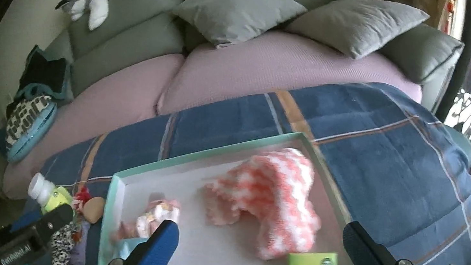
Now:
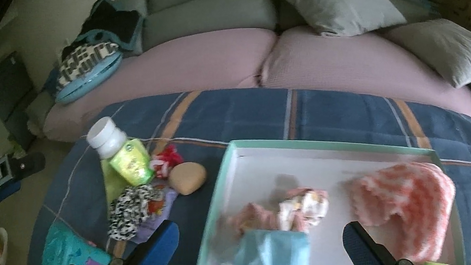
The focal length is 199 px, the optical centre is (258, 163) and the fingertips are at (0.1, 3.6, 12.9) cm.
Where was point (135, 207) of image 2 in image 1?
[64, 239]
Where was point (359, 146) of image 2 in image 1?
[211, 151]
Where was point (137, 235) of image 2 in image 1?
[70, 260]
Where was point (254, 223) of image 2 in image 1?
[124, 236]
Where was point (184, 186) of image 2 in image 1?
[90, 217]
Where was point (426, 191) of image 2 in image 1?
[270, 180]
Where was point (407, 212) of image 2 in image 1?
[255, 205]
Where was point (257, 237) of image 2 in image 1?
[120, 245]
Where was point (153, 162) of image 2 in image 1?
[72, 202]
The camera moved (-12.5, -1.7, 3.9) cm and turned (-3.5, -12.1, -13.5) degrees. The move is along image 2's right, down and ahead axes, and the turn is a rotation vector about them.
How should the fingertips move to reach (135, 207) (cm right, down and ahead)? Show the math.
Same point in image 1: (64, 239)
Lens distortion: too large to triangulate
Depth by eye ≈ 19.5 cm
Right of the camera ≈ -14.4 cm
Down from the camera ≈ 5.1 cm
From the fingertips = (right, down, depth) − fingertips = (-14.4, 5.1, 19.5) − (0.1, 3.6, 12.9) = (-14.5, 1.5, 6.6) cm
If I closed now, would that point be between the fingertips? no
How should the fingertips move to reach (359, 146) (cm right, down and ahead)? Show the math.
Same point in image 1: (211, 151)
Lens distortion: too large to triangulate
Depth by eye ≈ 21.8 cm
Right of the camera ≈ 12.2 cm
Down from the camera ≈ -2.2 cm
From the fingertips = (right, down, depth) − fingertips = (12.2, -2.2, 21.8) − (0.1, 3.6, 12.9) = (12.1, -5.8, 8.9) cm
If I closed now, would that point be between the fingertips? no
